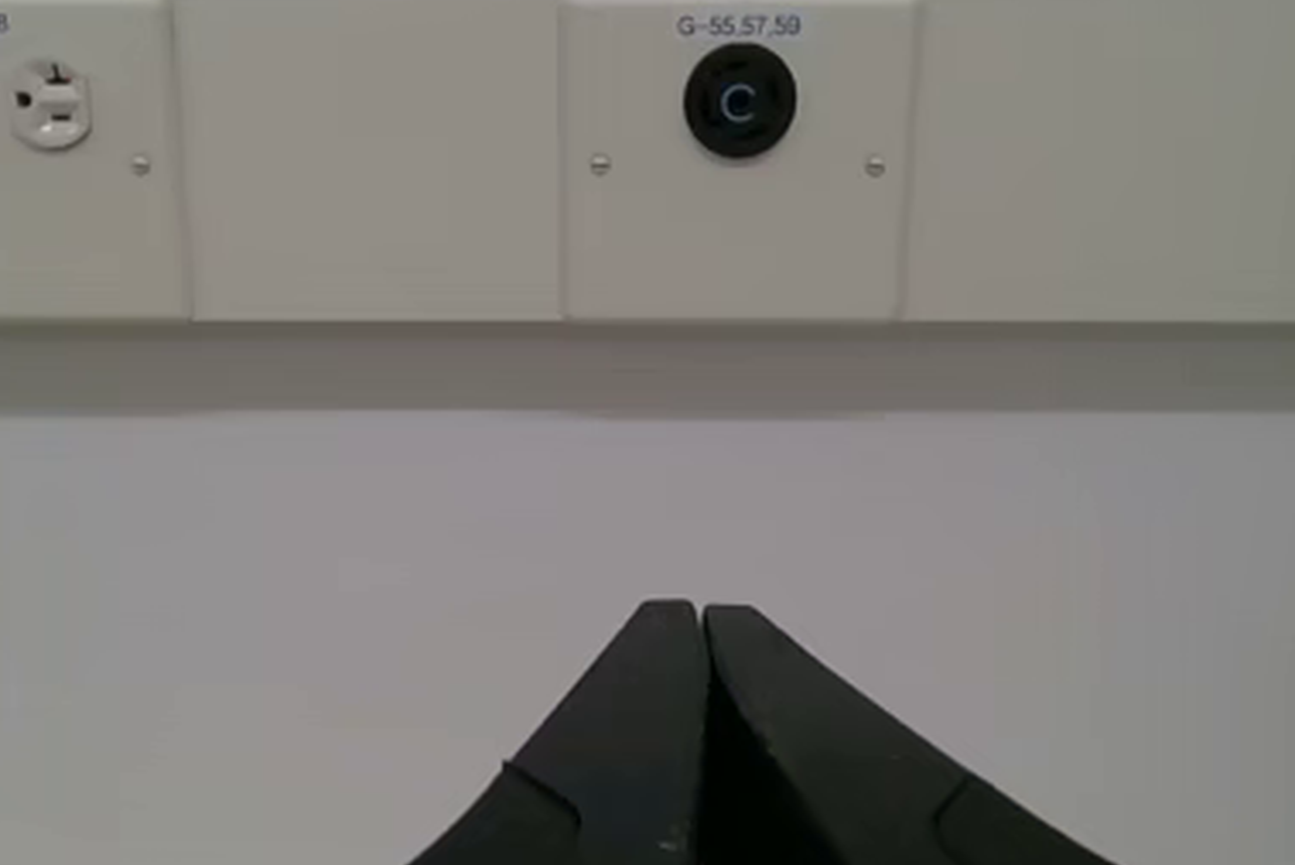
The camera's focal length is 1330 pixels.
1. how wide would u say the round socket at 743,94 is
Use mm.
The round socket at 743,94 measures 40mm across.
